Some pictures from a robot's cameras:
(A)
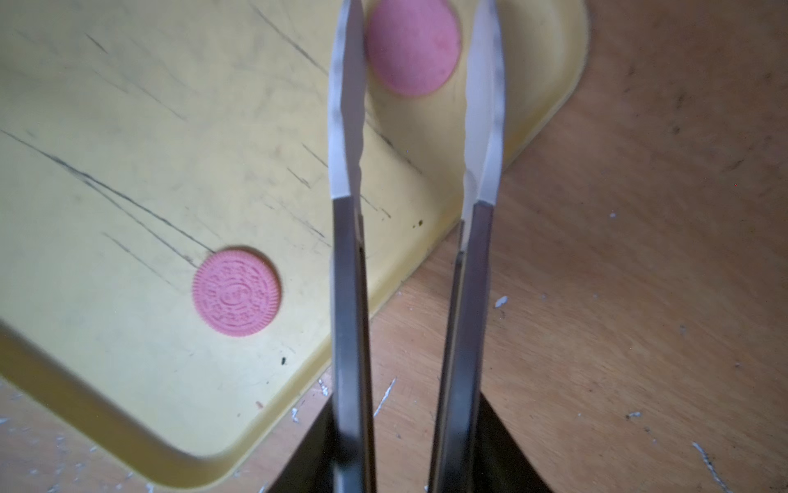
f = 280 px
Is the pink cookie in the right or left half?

left

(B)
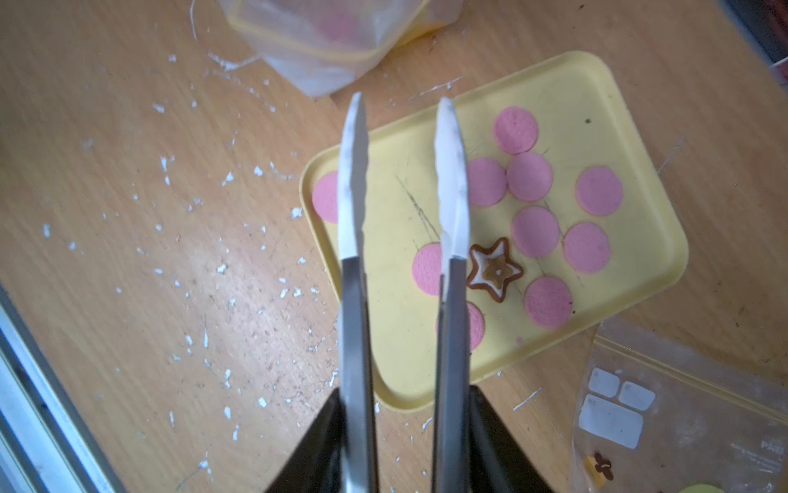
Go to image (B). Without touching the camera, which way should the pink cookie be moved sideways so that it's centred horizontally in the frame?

left

